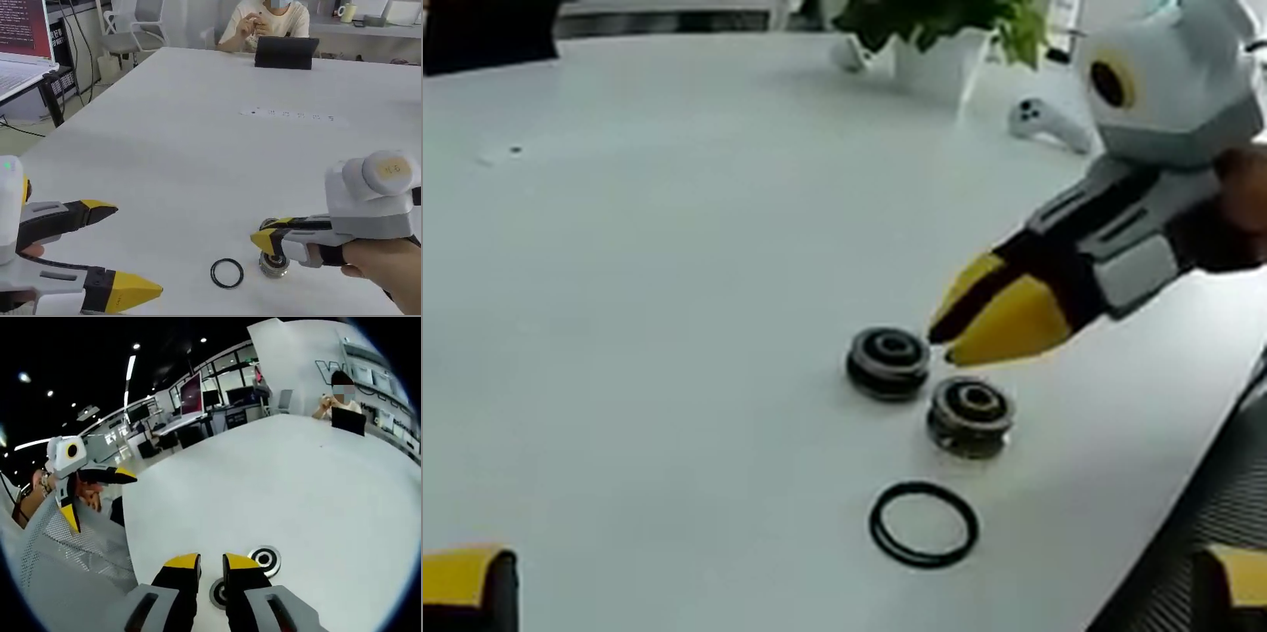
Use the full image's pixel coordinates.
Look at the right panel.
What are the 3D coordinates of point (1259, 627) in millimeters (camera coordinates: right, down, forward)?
(60, 48, 74)

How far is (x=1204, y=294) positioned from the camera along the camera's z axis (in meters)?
0.502

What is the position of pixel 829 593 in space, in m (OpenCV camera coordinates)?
(-0.007, 0.103, 0.227)

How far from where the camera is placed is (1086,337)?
0.411m

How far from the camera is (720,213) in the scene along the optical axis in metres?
0.493

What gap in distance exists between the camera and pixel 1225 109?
222mm

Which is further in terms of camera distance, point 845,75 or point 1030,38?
point 845,75

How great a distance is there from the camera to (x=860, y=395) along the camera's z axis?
0.332 metres

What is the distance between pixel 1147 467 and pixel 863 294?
206 millimetres

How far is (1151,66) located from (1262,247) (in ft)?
0.364

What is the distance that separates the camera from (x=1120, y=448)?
319mm

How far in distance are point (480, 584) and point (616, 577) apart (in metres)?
0.139

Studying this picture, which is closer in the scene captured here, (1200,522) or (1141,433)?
(1200,522)

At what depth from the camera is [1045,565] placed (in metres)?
0.248

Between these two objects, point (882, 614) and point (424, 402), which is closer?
point (882, 614)

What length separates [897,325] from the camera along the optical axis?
0.395 meters

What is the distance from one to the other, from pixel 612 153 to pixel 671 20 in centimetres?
248.3
